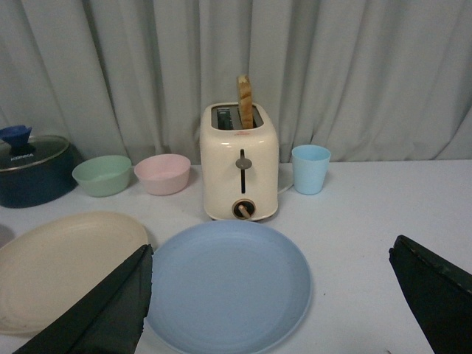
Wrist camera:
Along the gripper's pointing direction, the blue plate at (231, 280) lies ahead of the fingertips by 21.0 centimeters.
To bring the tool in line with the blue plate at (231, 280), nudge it left.
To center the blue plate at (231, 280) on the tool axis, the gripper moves 1.5 centimeters to the left and 25.8 centimeters down.
